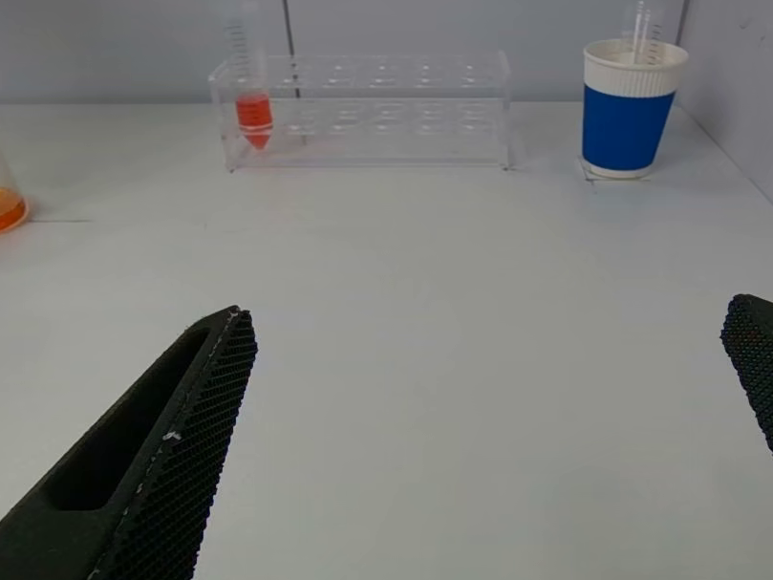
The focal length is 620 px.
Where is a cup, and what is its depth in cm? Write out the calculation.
Pixel: (630, 88)
Edge pixels: (633, 178), (635, 64)
Apparent size = √((635 − 633)² + (178 − 64)²) = 114 px
Actual size ≈ 8.8 cm
Distance = focal length × actual size ÷ apparent size = 620 × 8.8 ÷ 114 = 47.9 cm
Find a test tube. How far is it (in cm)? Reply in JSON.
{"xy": [243, 29], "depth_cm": 61.7}
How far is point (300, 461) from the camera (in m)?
0.28
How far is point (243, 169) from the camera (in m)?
0.52
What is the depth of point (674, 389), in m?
0.31
